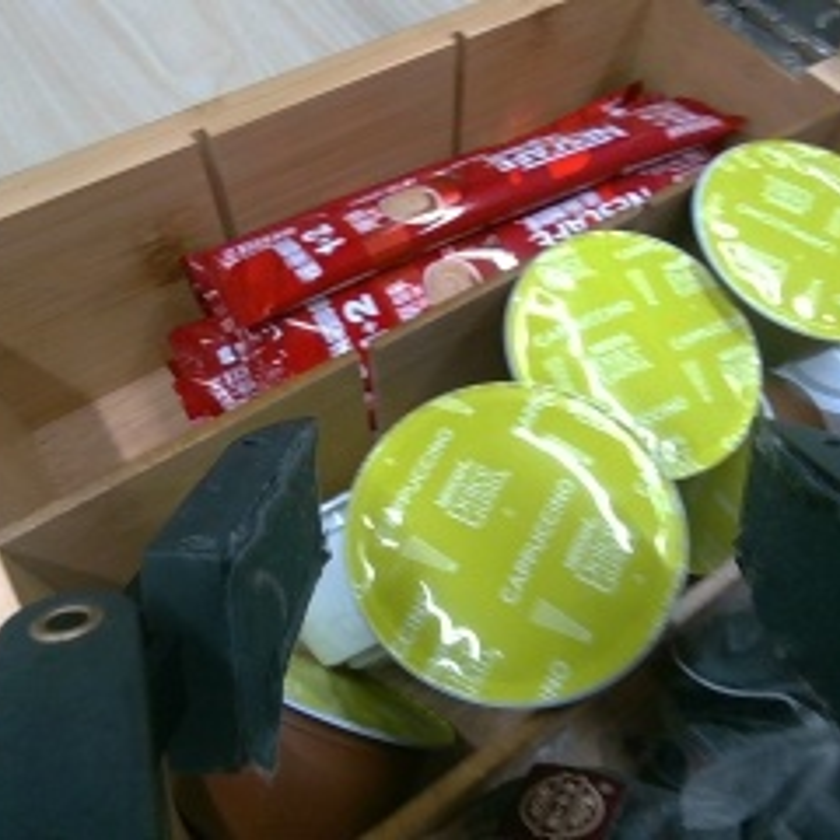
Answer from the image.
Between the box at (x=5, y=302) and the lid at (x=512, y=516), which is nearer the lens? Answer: The closer one is the lid.
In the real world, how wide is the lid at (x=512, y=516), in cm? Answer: It measures about 5.2 centimeters.
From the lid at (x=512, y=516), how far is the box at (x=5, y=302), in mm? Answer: Roughly 128 millimeters in a straight line.
